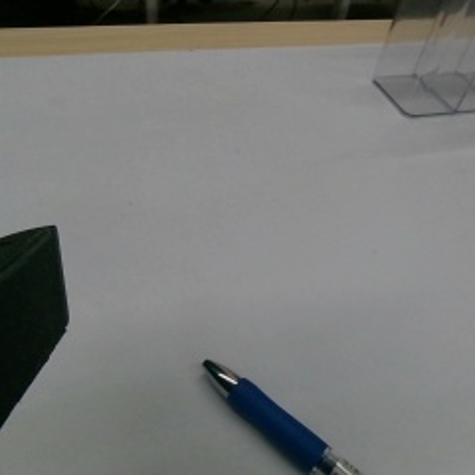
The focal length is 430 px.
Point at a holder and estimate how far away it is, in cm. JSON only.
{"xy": [472, 52], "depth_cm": 31.2}
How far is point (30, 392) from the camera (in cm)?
16.4
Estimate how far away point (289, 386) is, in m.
0.177
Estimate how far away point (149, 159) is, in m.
0.261
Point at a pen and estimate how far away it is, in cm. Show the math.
Location: (276, 416)
Opposite edges: (266, 437), (285, 412)
Apparent size = sqrt((285 - 266)**2 + (437 - 412)**2) = 31 px
True size ~ 1.2 cm
Depth = focal length * true size / apparent size = 430 * 1.2 / 31 = 16.6 cm
